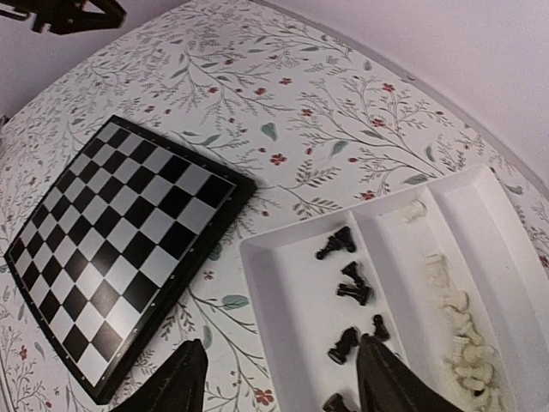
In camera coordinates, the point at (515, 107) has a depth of 270 millimetres.
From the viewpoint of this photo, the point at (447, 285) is 232 millimetres away.
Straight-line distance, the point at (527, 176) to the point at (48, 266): 606 millimetres.
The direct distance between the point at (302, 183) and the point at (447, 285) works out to 179 millimetres.
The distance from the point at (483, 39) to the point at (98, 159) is 527 millimetres.
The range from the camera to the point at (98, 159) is 351 millimetres.
